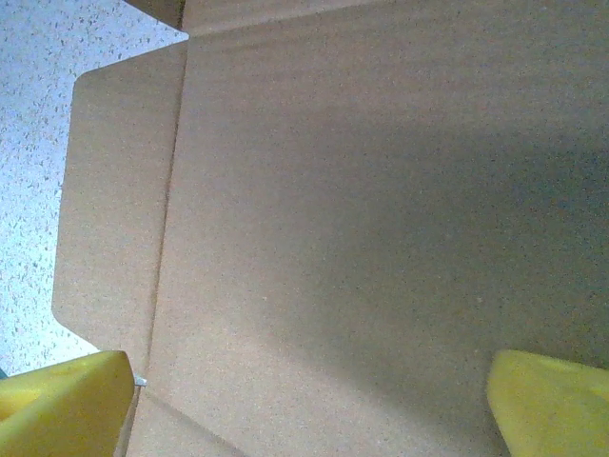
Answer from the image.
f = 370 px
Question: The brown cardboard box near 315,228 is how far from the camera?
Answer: About 4.9 inches.

